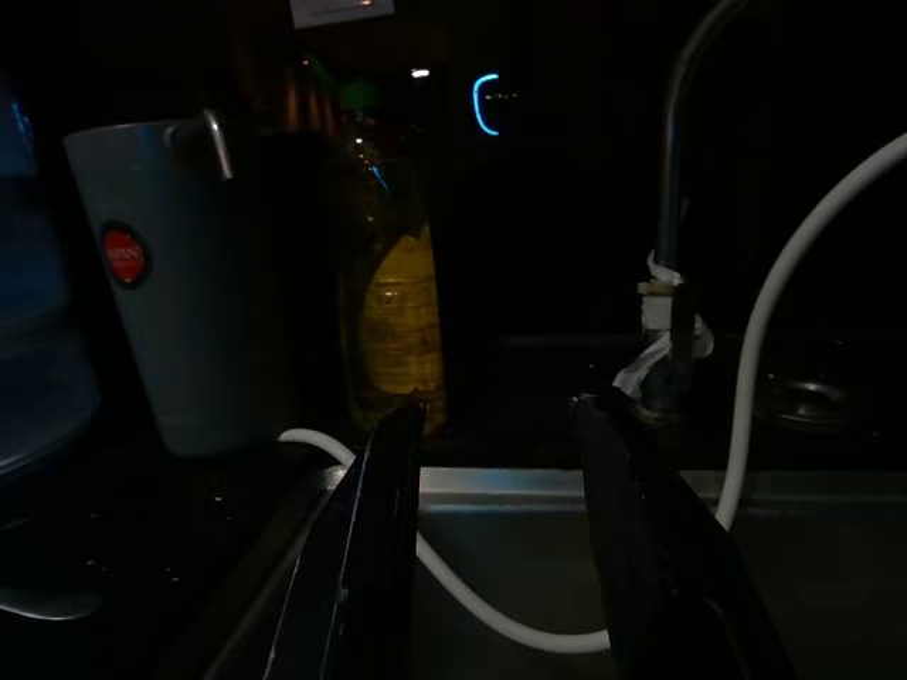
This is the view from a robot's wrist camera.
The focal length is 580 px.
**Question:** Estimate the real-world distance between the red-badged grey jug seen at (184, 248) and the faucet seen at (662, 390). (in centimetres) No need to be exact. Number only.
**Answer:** 35

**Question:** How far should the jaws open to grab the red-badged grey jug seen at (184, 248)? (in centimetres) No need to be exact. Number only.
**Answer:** 11

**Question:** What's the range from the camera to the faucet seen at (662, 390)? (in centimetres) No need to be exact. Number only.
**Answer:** 41

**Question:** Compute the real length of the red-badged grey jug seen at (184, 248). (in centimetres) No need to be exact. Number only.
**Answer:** 24

